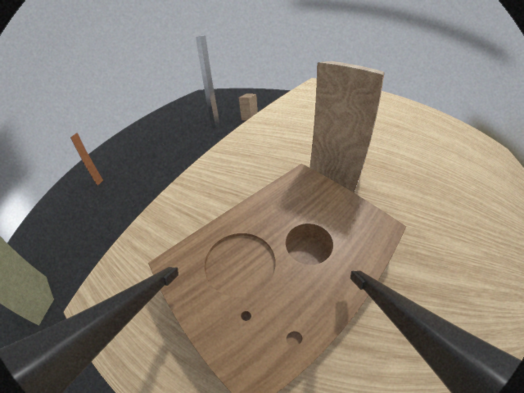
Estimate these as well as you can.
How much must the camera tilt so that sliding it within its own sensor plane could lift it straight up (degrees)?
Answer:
about 44°
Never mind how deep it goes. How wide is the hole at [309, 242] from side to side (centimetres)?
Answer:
about 4 centimetres
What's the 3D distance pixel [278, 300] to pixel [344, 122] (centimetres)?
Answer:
about 17 centimetres
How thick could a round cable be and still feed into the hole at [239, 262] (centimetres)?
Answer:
about 5 centimetres
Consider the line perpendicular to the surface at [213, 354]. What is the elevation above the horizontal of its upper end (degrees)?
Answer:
about 90°
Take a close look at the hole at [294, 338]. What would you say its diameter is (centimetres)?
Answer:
about 1 centimetre
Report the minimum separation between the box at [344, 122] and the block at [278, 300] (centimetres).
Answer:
about 2 centimetres
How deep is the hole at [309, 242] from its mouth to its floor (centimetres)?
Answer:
about 2 centimetres
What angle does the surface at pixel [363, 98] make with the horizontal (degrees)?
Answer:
about 90°
